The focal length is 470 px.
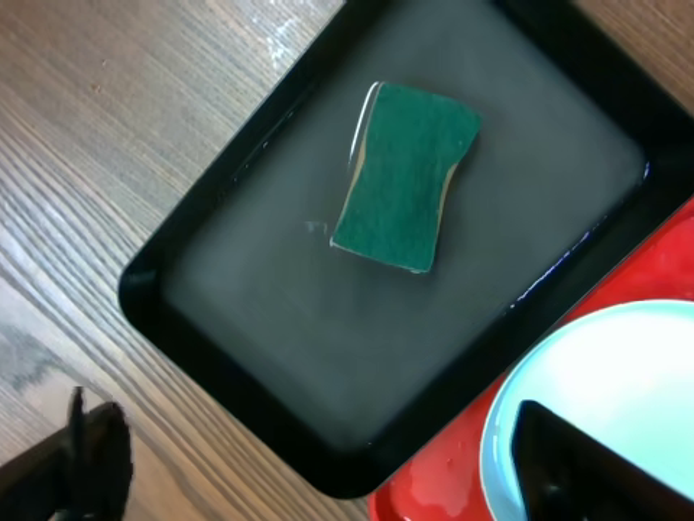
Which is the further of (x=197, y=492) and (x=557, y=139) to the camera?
(x=197, y=492)

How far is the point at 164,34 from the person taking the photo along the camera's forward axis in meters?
0.27

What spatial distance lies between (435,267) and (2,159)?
0.28 m

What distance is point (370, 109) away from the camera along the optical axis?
268 millimetres

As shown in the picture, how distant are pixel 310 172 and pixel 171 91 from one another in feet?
0.32

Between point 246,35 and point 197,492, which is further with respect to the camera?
point 197,492

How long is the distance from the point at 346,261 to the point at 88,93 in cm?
18.6

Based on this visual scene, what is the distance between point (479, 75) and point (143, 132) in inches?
7.81

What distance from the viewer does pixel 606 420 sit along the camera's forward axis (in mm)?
290

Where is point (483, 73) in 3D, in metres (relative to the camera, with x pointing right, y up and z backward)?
(0.075, 0.104, -0.264)

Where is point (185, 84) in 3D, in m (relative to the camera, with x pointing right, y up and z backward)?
(-0.096, 0.104, -0.273)

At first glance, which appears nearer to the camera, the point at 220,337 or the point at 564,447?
the point at 564,447

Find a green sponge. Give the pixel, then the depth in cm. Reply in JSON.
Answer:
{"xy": [404, 172], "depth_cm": 24.8}

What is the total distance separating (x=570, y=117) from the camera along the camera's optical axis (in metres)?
0.27

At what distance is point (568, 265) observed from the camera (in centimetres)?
27.3

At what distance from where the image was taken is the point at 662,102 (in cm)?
22.9

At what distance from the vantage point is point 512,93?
265mm

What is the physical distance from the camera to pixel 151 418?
308 millimetres
